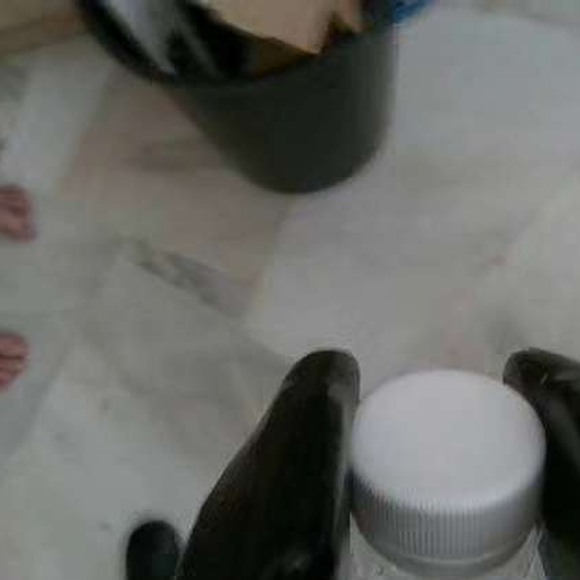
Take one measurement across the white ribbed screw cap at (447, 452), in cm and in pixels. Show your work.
Real span ≈ 3.0 cm
Edges: (447, 370), (447, 579)
Span in the image = 579 - 370 = 209 px
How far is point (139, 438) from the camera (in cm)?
70.2
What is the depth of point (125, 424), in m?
0.707
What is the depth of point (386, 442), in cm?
7.7
